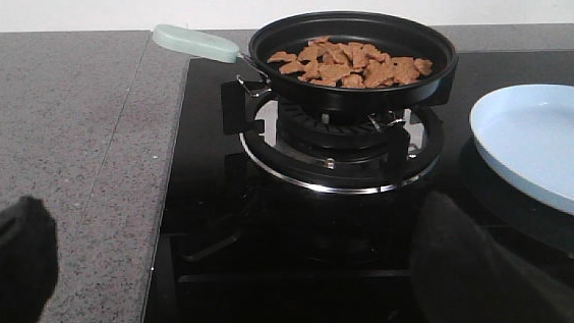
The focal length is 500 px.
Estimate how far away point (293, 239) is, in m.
0.346
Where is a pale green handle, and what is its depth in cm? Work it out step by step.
Position in the image: (188, 41)
Endpoints: (152, 33), (240, 53)
Span in pixels = sqrt((240 - 152)^2 + (53 - 33)^2) = 90 px
True span ≈ 6.5 cm
Depth = focal length * true span / span in pixels = 500 * 6.5 / 90 = 36.1 cm
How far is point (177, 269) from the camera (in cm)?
32.6
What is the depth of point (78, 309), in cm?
30.6
